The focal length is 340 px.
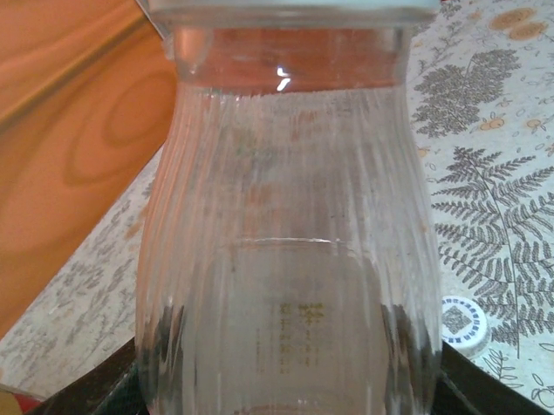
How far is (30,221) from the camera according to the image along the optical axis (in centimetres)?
50.5

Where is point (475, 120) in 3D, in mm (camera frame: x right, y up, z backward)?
(164, 71, -277)

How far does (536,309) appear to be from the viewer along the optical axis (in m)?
0.17

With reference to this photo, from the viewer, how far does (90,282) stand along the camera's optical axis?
0.42 metres

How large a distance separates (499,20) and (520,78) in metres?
0.12

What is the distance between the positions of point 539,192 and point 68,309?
1.533 ft

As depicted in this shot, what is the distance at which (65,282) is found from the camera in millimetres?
451

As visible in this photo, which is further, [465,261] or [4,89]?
[4,89]

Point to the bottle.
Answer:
(286, 259)

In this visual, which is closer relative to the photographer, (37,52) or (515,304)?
(515,304)

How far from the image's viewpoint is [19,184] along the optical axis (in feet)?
1.63

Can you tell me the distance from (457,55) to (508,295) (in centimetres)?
28.4

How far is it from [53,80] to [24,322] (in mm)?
369

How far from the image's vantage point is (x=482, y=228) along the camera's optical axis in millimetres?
209

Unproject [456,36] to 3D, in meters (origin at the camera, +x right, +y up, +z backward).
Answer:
(0.206, 0.196, -0.384)

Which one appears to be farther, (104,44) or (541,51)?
(104,44)

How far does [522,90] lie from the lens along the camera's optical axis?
0.27m

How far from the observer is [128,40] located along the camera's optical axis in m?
0.65
